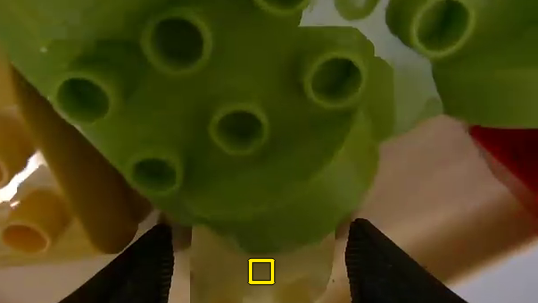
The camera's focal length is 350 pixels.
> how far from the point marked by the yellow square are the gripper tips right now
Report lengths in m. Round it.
Around 0.01 metres
